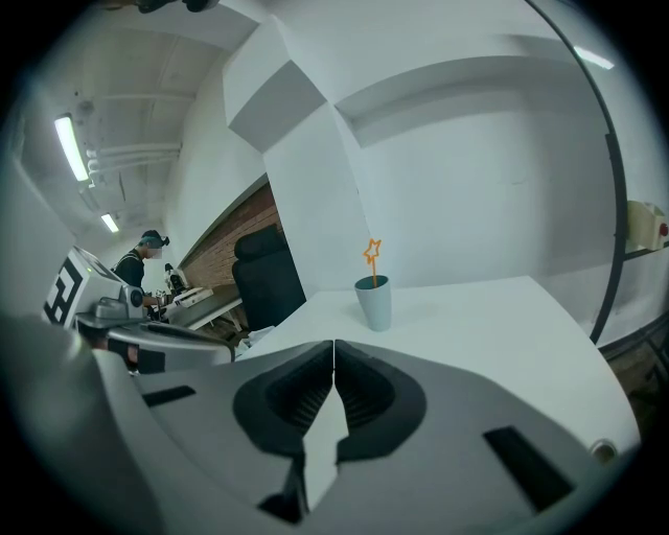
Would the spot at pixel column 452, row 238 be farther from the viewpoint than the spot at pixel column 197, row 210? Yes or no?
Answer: no
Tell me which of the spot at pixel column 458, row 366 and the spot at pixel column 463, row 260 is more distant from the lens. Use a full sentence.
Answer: Out of the spot at pixel column 458, row 366 and the spot at pixel column 463, row 260, the one further from the camera is the spot at pixel column 463, row 260.
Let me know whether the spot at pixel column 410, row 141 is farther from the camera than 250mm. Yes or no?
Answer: yes
